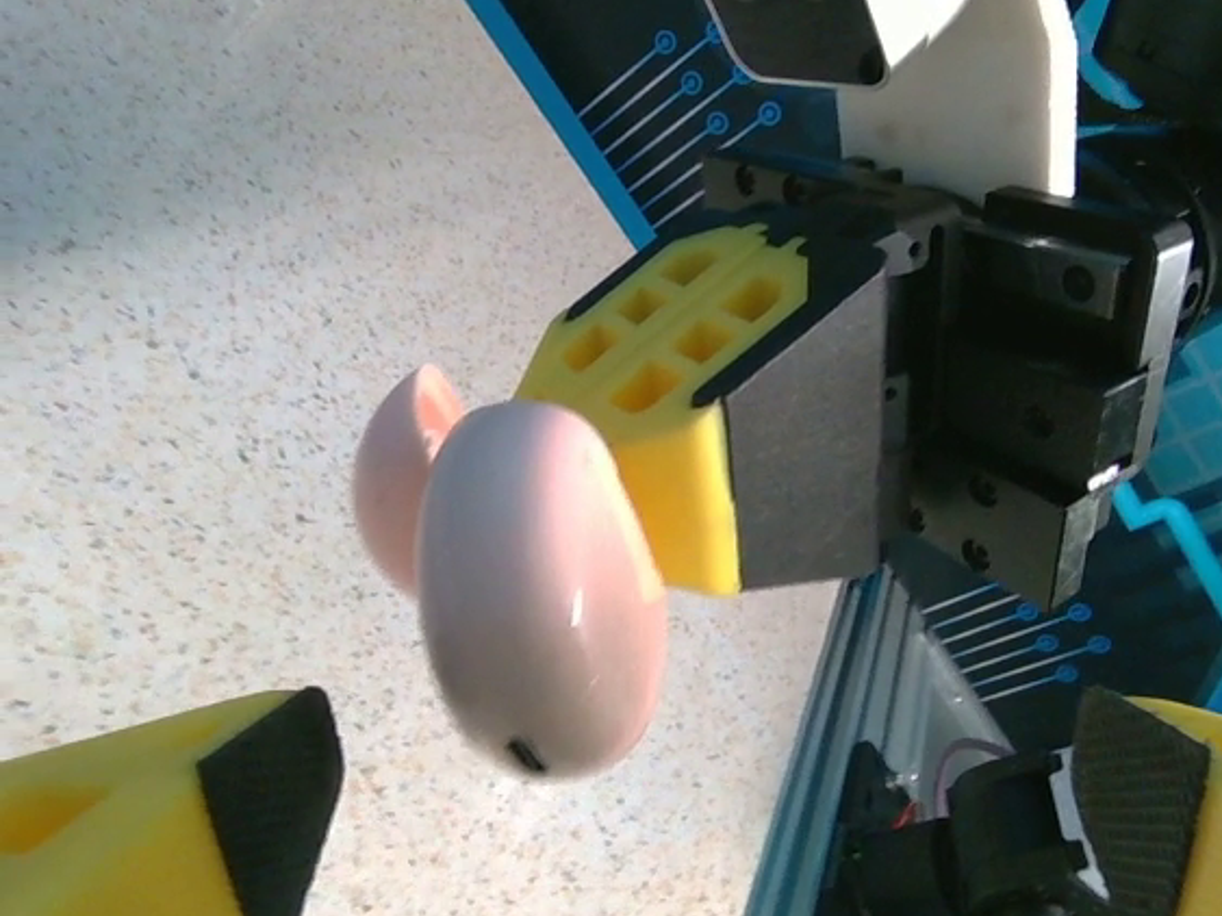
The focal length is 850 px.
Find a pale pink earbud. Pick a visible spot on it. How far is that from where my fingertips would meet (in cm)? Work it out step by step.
Where the fingertips would meet: at (705, 739), depth ~ 9.3 cm
Pale pink earbud: at (543, 593), depth ~ 9.1 cm
Ahead = object depth - fingertip depth = 9.1 - 9.3 = -0.2 cm
Right of the fingertips ~ -1.8 cm
Down from the fingertips ~ -1.6 cm
Distance = sqrt(ahead**2 + right**2 + down**2) = sqrt((-0.2)**2 + (-1.8)**2 + (-1.6)**2) = 2.4 cm
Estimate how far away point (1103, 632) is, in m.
0.730
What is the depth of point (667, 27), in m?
0.655
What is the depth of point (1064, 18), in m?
0.133
